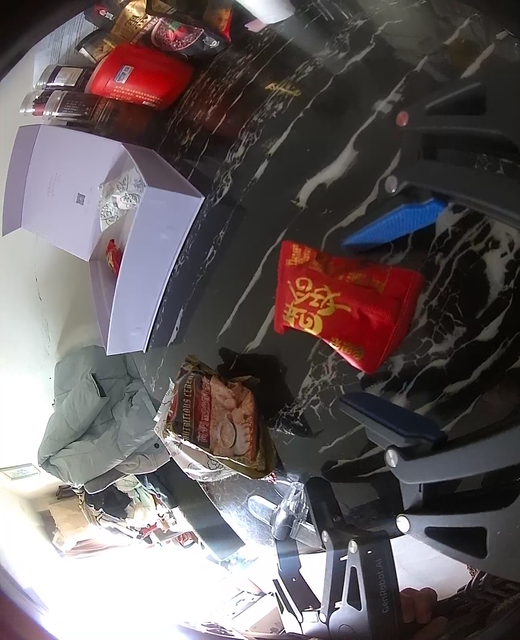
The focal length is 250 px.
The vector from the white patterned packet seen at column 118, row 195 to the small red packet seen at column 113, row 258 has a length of 10.8 cm.
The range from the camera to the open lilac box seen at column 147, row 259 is 20.9 cm.
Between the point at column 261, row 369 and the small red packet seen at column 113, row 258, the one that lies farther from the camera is the small red packet seen at column 113, row 258.
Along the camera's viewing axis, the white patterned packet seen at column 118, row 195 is 24.5 cm out.
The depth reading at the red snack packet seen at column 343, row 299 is 10.8 cm.
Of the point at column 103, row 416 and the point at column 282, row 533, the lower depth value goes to the point at column 282, row 533.
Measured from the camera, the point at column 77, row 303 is 60.8 cm away.
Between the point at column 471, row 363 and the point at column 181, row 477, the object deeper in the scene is the point at column 181, row 477.
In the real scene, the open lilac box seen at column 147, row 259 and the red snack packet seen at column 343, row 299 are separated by 19.2 cm, point to point.
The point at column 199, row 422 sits 15.2 cm from the camera.
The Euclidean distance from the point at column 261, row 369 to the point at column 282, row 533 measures 12.9 cm.
